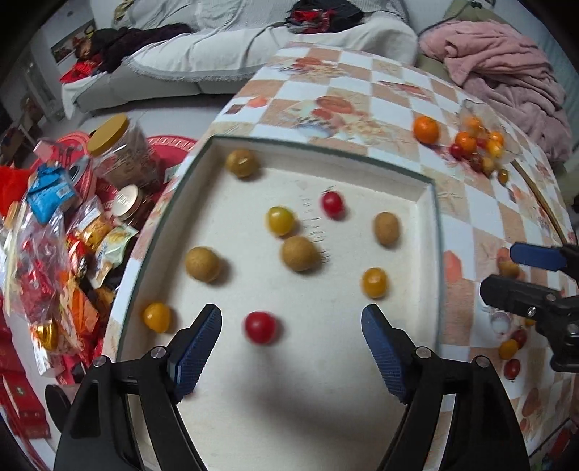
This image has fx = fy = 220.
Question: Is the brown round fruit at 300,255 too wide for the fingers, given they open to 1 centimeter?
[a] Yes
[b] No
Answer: [a] Yes

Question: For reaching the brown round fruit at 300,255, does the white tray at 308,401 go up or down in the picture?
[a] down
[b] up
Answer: [b] up

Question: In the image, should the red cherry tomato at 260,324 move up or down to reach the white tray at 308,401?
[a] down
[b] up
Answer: [a] down

